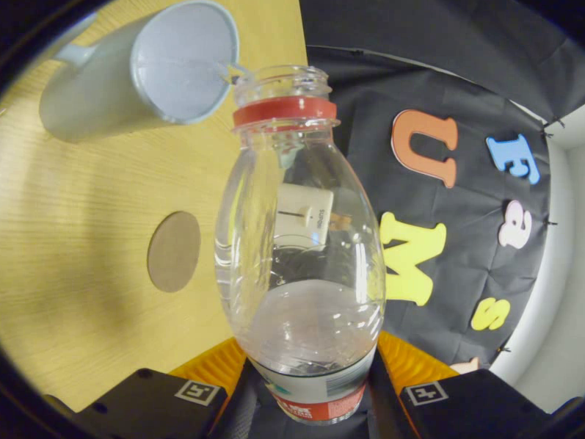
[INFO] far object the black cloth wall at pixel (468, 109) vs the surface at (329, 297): The black cloth wall at pixel (468, 109)
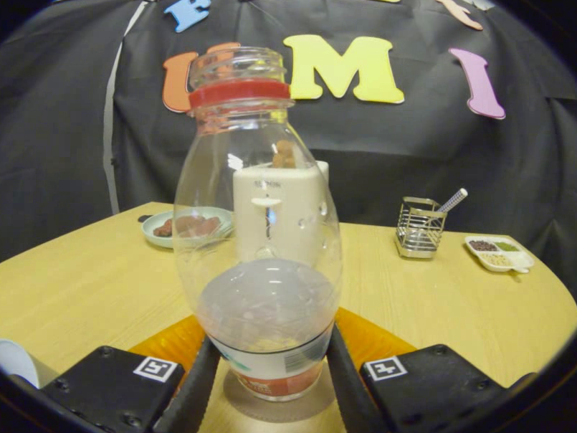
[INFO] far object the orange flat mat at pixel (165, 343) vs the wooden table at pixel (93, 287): The wooden table
